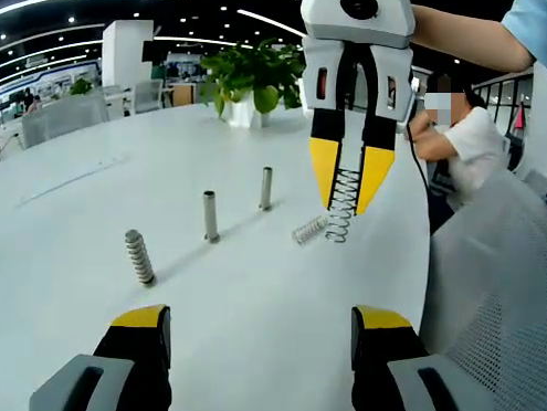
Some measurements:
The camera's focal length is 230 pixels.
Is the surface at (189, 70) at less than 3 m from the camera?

No

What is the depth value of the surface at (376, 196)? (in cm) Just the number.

39

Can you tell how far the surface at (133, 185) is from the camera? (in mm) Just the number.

339

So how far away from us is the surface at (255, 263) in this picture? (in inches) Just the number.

9

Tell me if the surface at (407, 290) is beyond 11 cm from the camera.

Yes

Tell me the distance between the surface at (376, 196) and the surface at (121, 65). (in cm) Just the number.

564

